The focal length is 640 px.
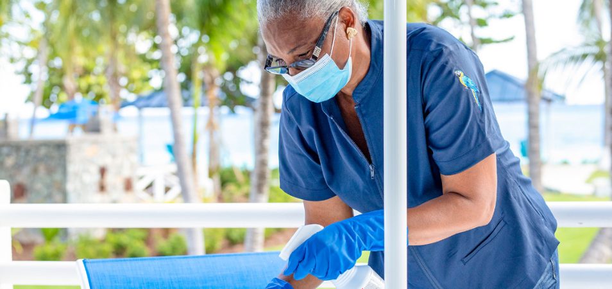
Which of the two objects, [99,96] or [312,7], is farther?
[99,96]

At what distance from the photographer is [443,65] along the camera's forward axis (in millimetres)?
1154

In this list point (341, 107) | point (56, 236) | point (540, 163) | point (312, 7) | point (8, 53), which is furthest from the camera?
point (8, 53)

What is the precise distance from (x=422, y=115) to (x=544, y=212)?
38 centimetres

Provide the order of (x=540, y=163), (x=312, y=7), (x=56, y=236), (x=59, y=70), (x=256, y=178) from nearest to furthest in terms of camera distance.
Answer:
(x=312, y=7) < (x=256, y=178) < (x=540, y=163) < (x=56, y=236) < (x=59, y=70)

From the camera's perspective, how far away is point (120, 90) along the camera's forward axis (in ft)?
64.0

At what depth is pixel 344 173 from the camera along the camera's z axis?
1.37 m

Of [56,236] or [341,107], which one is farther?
[56,236]

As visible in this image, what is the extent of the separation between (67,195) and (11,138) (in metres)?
1.96

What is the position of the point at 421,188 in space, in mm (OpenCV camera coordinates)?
(233, 88, 1278)

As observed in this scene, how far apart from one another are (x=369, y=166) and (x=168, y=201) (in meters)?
10.9

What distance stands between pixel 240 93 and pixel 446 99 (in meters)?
14.6

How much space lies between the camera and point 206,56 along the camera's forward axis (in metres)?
12.5

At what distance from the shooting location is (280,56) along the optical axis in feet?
4.05

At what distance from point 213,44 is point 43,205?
6.49 metres

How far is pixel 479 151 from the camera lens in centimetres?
112

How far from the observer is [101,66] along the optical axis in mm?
19594

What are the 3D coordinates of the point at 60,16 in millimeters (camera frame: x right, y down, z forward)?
(-4445, -2318, 11523)

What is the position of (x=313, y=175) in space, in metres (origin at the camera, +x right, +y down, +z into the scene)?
(0.02, 0.07, 1.42)

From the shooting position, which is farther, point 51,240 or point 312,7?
point 51,240

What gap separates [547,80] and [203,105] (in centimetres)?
963

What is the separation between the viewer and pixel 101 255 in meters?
8.86

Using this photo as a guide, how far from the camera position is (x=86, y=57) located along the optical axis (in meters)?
16.9
